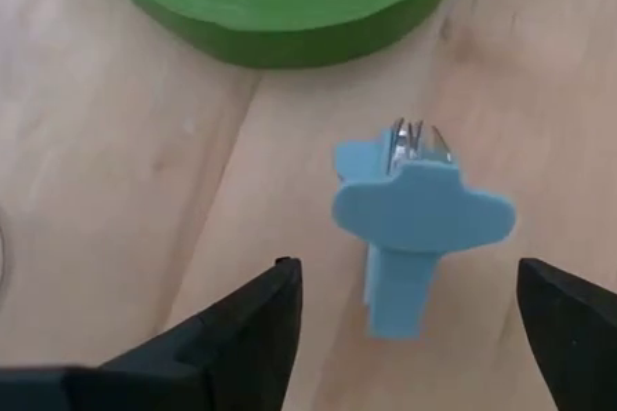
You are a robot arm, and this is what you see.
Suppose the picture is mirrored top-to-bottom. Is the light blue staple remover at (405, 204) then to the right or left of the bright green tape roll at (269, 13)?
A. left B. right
B
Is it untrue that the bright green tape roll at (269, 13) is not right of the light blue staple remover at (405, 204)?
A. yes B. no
B
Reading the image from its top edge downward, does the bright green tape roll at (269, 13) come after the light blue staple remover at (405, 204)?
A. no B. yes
A
